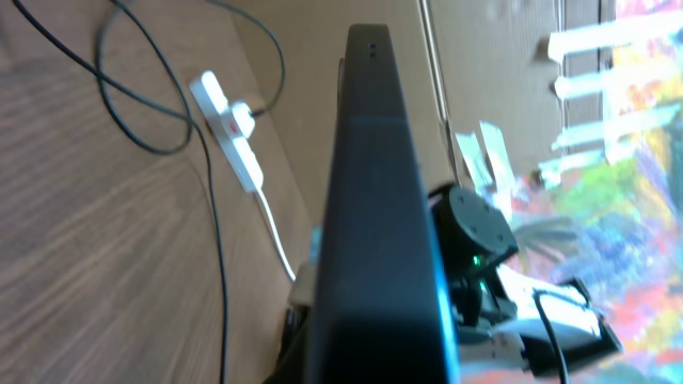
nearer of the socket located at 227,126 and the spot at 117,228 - The spot at 117,228.
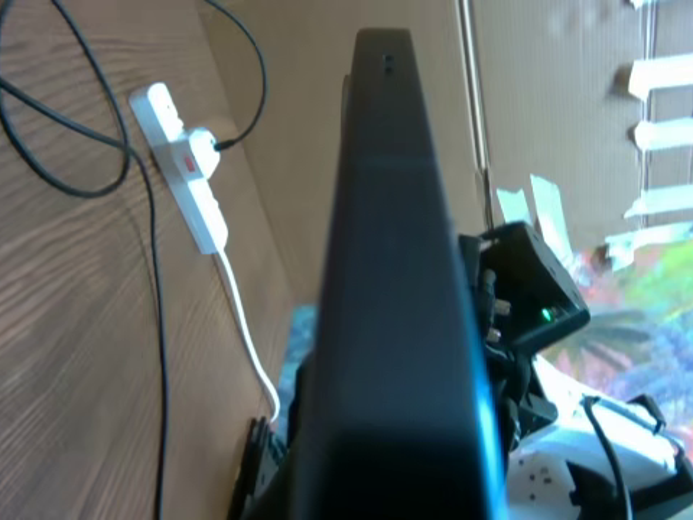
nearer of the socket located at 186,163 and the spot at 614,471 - The spot at 614,471.
